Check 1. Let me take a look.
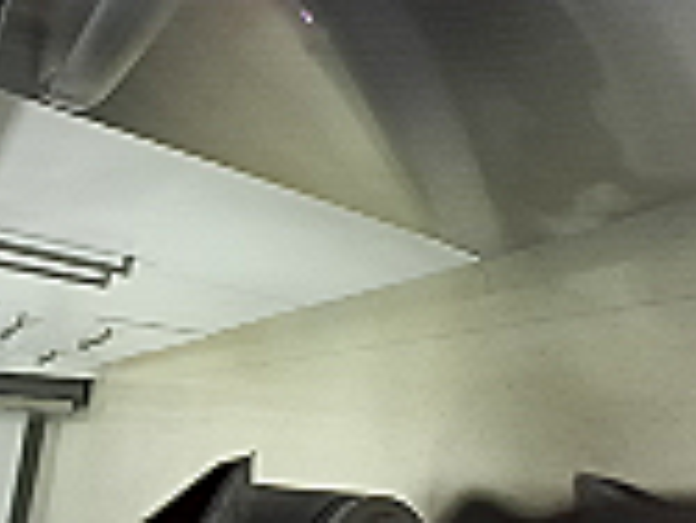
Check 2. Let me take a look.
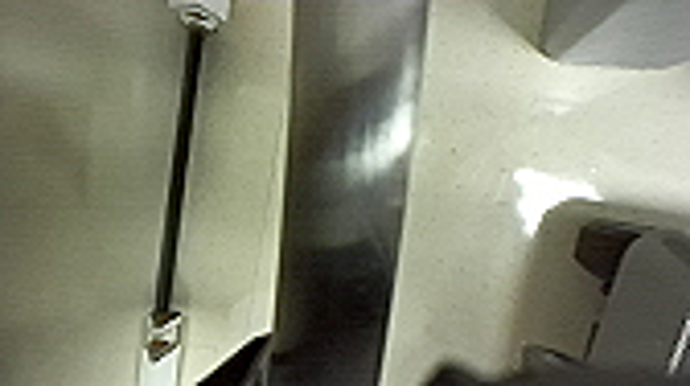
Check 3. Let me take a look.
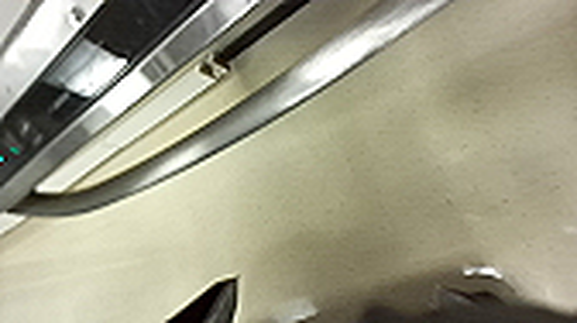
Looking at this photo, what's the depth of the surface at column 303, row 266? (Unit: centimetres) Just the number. 80.2
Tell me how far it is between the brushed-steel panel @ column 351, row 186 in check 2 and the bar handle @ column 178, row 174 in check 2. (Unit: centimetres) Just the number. 67.7
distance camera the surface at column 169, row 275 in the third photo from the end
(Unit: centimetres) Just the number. 96.4
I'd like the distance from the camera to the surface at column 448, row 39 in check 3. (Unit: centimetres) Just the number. 68.2
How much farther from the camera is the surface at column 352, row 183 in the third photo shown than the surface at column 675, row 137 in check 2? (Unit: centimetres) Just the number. 18.9
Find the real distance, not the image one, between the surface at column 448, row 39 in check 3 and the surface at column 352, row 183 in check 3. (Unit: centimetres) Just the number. 38.6
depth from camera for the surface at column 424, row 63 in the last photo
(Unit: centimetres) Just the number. 70.2
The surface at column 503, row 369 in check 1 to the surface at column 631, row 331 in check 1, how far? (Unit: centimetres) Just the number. 21.3
